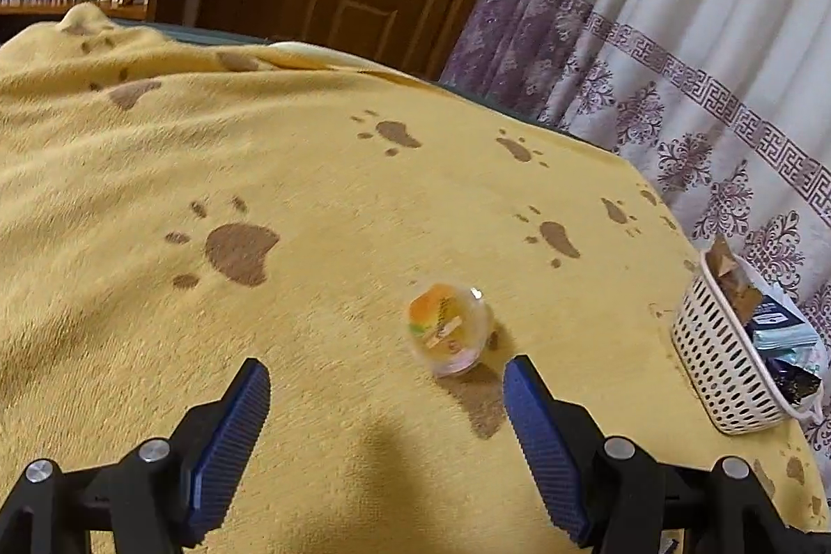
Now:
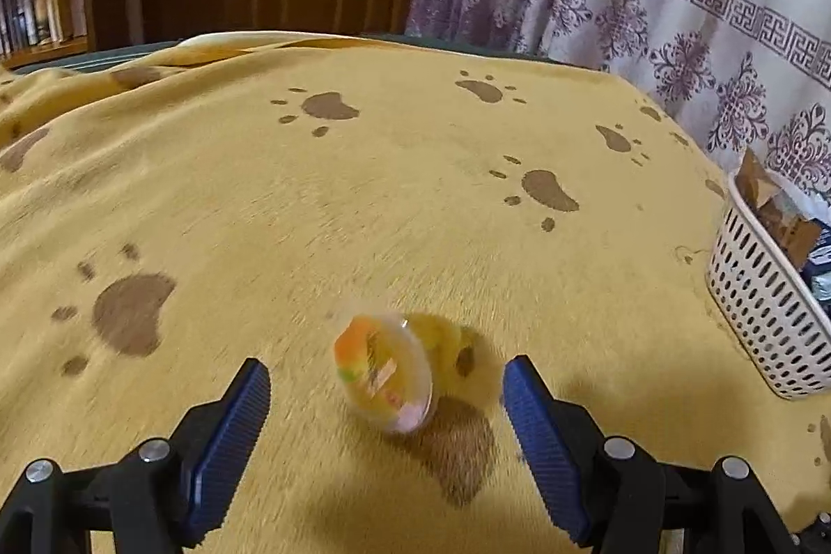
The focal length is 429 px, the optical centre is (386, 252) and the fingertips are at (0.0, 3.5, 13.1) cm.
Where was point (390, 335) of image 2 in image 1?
[460, 300]
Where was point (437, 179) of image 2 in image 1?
[476, 211]
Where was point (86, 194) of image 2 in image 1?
[196, 148]
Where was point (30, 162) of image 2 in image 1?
[142, 106]
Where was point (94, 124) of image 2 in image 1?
[204, 92]
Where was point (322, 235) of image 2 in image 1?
[392, 232]
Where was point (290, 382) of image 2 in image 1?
[367, 329]
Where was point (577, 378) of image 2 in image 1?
[565, 390]
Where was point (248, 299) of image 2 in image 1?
[336, 264]
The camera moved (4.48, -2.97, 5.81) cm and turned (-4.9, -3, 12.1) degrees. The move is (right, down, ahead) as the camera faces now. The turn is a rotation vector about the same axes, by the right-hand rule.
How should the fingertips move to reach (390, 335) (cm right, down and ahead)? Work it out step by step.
Match in image 1: (460, 300)
Lens distortion: small
Without the rotation = (460, 300) rotated by (4.9, 3, -12.1) degrees = (487, 245)
Parallax in x = 487 - 390 = 97 px
Pixels from centre = 487 - 386 = 101 px
Depth = (focal length · move right - pixels from centre · move ahead) / parallax = (429 · 4.48 - 101 · 5.81) / 97 = (1921.92 - 586.81) / 97 = 1335.11 / 97 = 13.8 cm
Right of the camera = (x - centre x) · depth / focal length = (390 - 386) · 13.8 / 429 = 0.1 cm
Down from the camera = (y - centre y) · depth / focal length = (335 - 252) · 13.8 / 429 = 2.7 cm
Offset = (right, down, depth) - fingertips = (0.1, 2.7, 13.8) - (0.0, 3.5, 13.1) = (0.1, -0.8, 0.7) cm
Is that point where the fingertips would close? maybe
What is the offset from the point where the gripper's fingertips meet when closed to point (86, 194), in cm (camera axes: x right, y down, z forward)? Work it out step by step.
Match in image 1: (196, 148)
Lens distortion: too large to triangulate
Depth by eye ≈ 19.4 cm
Right of the camera ≈ -16.7 cm
Down from the camera ≈ -3.2 cm
Offset = (right, down, depth) - fingertips = (-16.7, -3.2, 19.4) - (0.0, 3.5, 13.1) = (-16.7, -6.7, 6.3) cm
Is that point where the fingertips would close? no
